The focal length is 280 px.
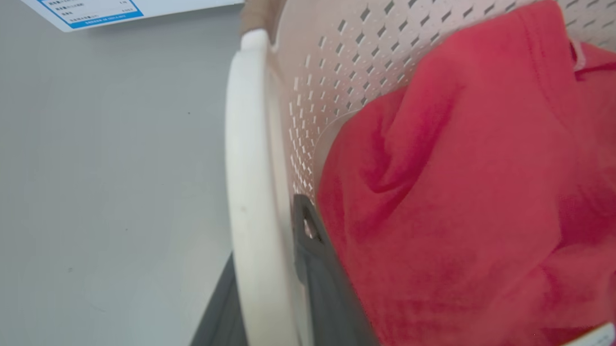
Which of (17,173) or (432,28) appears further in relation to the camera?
(17,173)

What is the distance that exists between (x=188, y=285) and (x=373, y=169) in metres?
0.182

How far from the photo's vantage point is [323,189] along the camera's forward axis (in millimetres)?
197

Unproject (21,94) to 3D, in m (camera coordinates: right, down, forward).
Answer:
(-0.306, -0.085, 0.263)

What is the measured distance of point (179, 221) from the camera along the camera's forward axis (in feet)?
0.790

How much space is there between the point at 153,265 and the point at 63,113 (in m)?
0.186

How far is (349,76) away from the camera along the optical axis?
0.180m

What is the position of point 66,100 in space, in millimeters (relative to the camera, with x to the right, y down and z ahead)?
(-249, -76, 262)

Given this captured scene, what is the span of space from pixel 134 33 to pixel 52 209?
195mm

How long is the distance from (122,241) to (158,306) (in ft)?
0.222

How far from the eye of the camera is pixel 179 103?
0.851 feet

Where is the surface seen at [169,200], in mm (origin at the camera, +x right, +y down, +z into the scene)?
(-128, 25, 245)

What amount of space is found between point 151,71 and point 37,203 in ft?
0.565

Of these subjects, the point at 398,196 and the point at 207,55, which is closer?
the point at 398,196

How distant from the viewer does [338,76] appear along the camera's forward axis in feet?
0.574

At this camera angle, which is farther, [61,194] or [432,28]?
[61,194]

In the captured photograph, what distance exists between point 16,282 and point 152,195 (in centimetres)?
15.8

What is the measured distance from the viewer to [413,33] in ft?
0.583

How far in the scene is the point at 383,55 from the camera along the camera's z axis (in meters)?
0.182

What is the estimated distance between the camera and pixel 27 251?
232mm

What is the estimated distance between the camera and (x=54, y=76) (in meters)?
0.266
